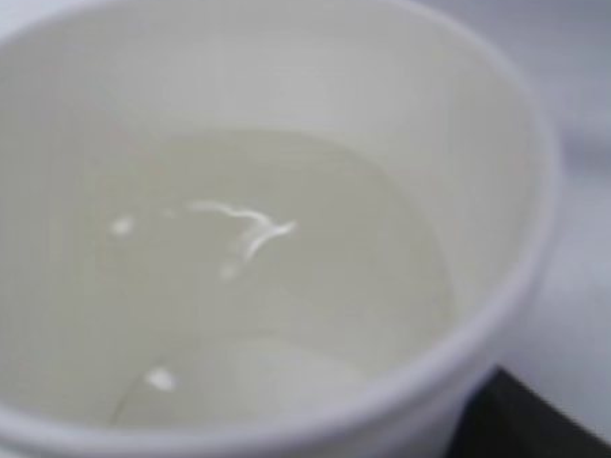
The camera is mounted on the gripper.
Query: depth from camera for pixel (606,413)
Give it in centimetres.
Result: About 18.1 centimetres
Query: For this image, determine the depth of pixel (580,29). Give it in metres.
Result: About 0.276 metres
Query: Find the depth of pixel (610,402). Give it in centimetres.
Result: About 18.3 centimetres
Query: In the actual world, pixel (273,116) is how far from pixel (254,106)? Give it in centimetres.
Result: About 0.4 centimetres
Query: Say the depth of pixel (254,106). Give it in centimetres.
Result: About 12.6 centimetres
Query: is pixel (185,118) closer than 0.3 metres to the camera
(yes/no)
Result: Yes
